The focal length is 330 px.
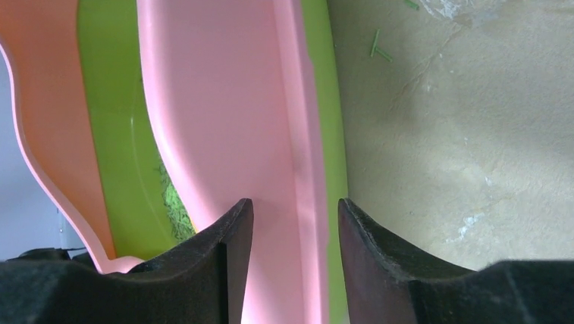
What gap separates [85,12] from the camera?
309 mm

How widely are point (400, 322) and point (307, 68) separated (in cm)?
13.1

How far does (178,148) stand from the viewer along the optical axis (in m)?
0.14

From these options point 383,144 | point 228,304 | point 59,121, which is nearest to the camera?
point 228,304

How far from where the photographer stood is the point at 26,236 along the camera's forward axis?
2.259 ft

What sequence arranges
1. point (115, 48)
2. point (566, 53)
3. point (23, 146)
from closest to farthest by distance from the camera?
point (566, 53) → point (23, 146) → point (115, 48)

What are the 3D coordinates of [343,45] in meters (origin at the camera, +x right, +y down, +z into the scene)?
(0.041, -0.084, 0.236)

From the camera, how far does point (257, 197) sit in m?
0.16

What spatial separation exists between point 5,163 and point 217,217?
0.68 metres

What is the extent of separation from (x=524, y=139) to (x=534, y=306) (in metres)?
0.18

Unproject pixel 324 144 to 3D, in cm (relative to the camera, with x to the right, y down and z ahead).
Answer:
(2.1, -0.9, 18.1)

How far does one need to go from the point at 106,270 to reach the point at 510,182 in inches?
13.62

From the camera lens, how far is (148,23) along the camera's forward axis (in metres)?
0.13

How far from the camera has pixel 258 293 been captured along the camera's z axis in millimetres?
164

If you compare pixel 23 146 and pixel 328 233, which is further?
pixel 23 146

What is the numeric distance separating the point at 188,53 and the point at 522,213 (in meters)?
0.19

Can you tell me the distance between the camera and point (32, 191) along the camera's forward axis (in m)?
0.67

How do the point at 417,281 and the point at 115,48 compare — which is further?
the point at 115,48

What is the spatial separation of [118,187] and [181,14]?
0.28m

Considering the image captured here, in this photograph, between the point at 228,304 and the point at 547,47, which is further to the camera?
the point at 547,47

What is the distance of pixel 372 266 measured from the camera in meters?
0.08

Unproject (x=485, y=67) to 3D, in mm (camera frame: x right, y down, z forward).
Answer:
(112, -53, 182)

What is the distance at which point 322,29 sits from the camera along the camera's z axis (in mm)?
198
